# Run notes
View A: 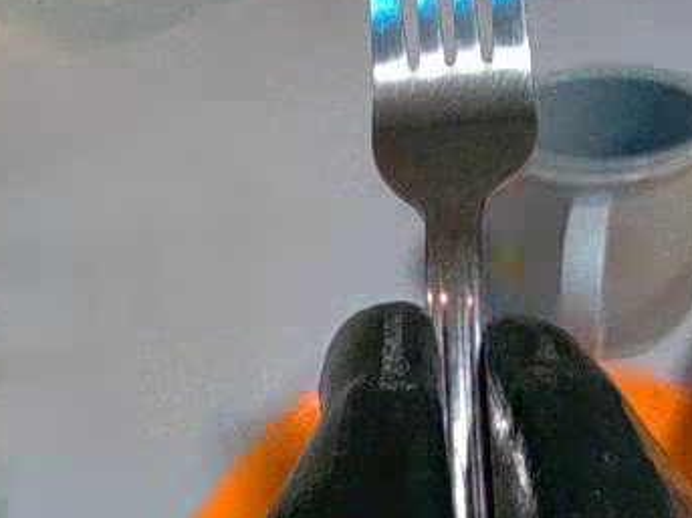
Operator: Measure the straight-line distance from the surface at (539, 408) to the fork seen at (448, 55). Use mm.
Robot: 63 mm
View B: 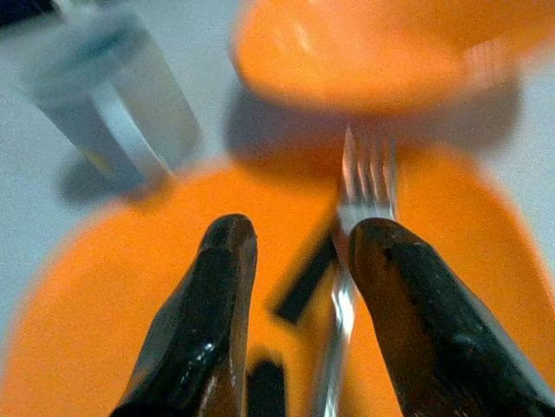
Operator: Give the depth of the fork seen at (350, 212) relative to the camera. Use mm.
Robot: 158 mm
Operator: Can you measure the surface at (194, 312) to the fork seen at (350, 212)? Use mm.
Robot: 108 mm
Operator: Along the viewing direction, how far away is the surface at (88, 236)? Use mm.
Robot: 182 mm
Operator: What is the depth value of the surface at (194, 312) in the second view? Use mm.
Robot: 61 mm
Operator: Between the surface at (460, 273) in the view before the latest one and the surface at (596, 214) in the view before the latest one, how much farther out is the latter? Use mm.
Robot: 126 mm
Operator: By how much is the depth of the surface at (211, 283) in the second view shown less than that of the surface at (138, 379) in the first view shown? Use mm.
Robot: 242 mm
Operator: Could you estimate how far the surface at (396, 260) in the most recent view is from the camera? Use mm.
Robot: 73 mm
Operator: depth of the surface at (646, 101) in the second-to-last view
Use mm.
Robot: 279 mm
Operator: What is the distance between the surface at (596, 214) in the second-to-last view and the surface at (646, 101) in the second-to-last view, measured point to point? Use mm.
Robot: 73 mm
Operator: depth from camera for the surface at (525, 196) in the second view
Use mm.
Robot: 143 mm
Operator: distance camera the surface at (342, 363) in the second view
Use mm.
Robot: 121 mm
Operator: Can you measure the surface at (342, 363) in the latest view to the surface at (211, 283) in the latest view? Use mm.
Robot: 77 mm
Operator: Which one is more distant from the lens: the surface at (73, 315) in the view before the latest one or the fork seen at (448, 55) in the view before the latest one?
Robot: the surface at (73, 315) in the view before the latest one
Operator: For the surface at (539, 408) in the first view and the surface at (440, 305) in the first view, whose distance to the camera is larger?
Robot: the surface at (440, 305) in the first view
